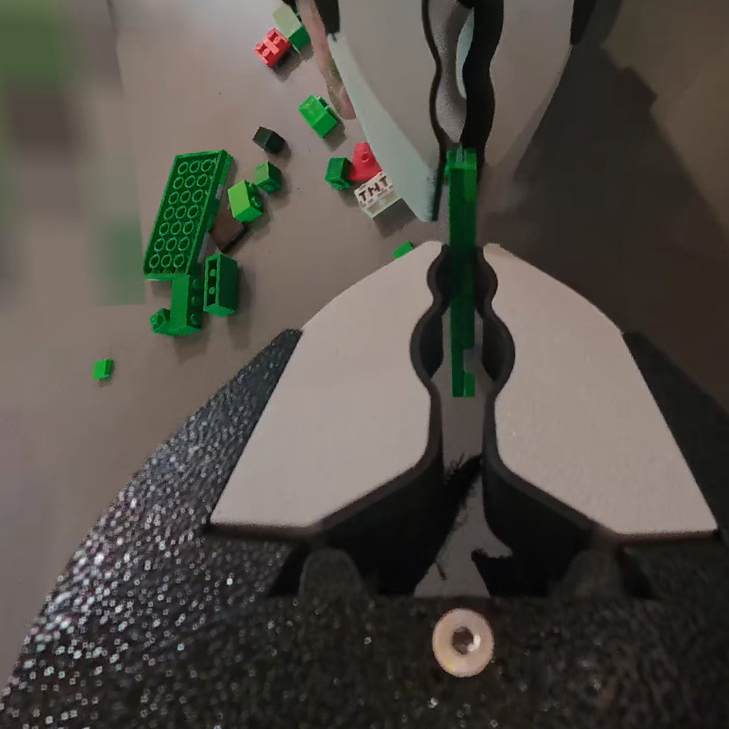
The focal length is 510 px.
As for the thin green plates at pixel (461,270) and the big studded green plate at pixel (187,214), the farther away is the big studded green plate.
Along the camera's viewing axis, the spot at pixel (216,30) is 0.282m out.
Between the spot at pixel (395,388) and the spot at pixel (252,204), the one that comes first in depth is the spot at pixel (395,388).
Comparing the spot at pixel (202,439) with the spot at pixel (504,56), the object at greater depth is the spot at pixel (504,56).
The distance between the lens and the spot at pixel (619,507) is 0.064m.
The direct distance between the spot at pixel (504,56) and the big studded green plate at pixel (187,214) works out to 0.175m.
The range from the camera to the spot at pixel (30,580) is 0.263m.
